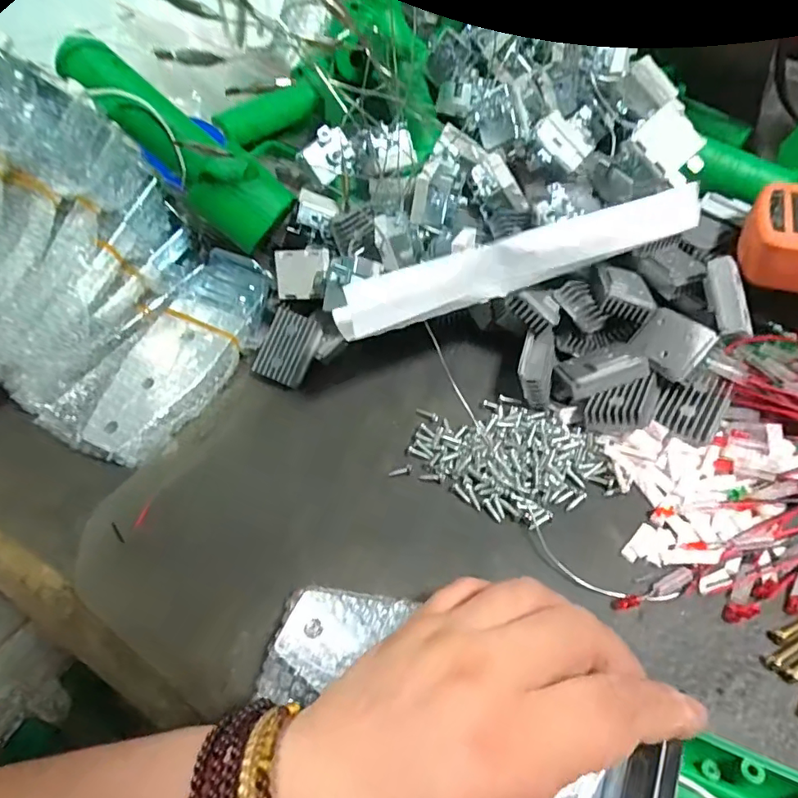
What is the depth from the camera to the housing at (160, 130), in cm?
33.5
